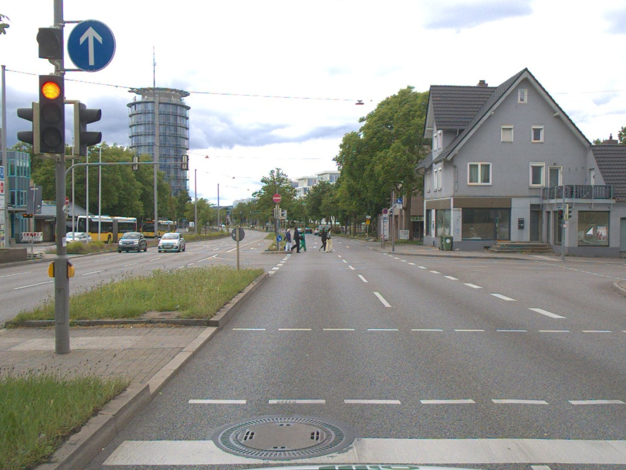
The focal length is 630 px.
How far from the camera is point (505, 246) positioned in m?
42.0

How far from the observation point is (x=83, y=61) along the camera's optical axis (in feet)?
25.0

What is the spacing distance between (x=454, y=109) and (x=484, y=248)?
10542 mm

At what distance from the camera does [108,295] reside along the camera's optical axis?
447 inches

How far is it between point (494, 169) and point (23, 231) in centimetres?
4737

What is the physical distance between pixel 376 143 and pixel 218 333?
5239 cm

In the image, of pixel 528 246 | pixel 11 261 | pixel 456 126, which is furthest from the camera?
pixel 456 126

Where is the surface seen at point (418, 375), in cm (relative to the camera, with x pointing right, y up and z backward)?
(114, -145, -685)

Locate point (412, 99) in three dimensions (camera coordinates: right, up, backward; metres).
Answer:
(9.67, 12.54, -61.20)

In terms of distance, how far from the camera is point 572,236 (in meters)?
39.5

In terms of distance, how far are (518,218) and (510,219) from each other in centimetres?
49

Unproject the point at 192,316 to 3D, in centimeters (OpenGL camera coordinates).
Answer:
(-188, -122, -996)

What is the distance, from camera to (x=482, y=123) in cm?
4319

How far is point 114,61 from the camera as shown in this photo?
7.66 metres

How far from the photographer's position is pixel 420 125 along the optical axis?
58.4m

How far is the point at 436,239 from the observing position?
49448 millimetres

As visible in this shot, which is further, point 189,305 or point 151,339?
point 189,305

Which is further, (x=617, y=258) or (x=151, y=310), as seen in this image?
(x=617, y=258)

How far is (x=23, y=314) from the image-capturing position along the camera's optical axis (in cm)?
1161

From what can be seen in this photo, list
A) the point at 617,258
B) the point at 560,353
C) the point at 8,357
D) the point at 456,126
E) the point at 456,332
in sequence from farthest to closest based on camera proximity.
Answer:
the point at 456,126 > the point at 617,258 > the point at 456,332 > the point at 560,353 > the point at 8,357

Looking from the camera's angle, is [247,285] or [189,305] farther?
[247,285]

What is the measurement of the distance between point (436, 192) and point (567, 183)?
9899mm

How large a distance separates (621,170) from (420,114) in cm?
2211
